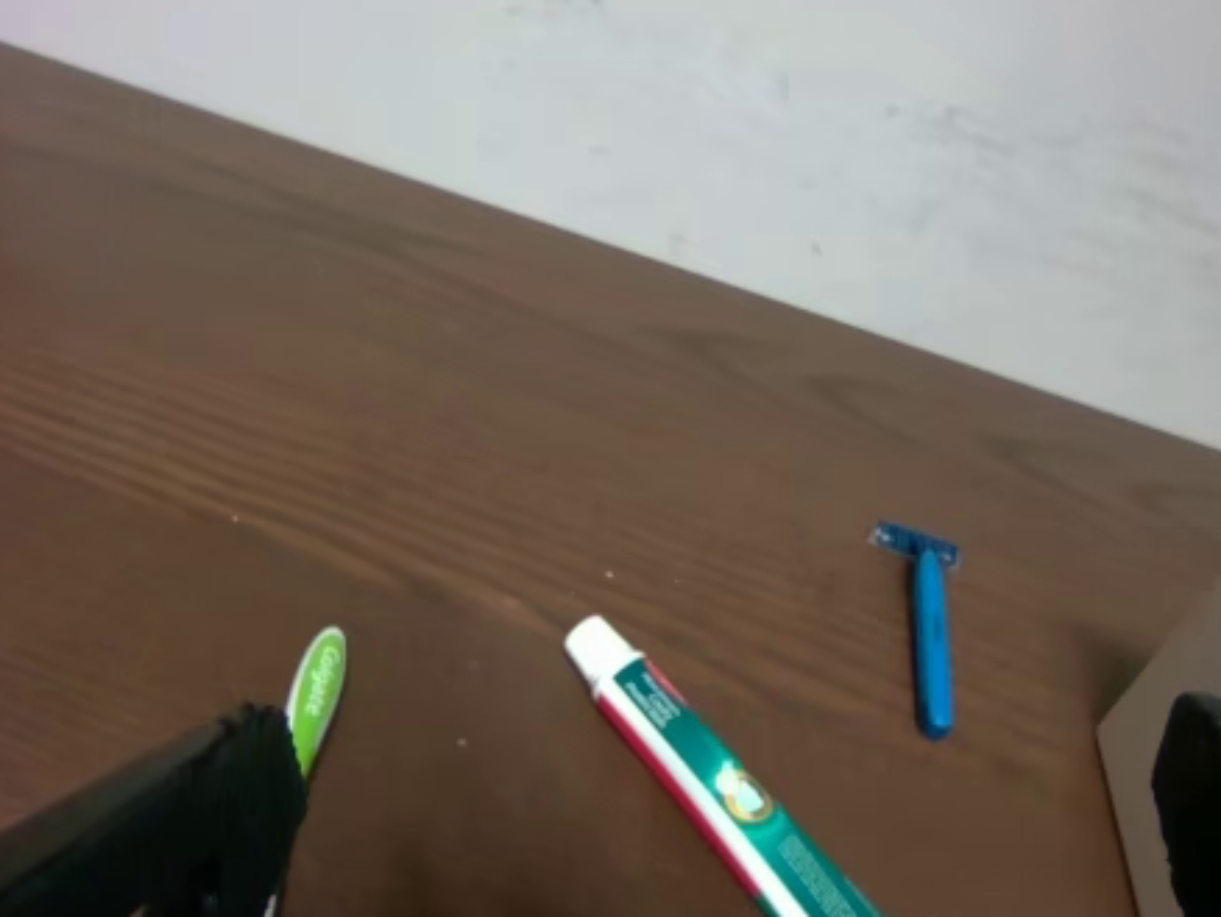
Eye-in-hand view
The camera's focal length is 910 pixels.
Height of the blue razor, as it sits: 19 mm.
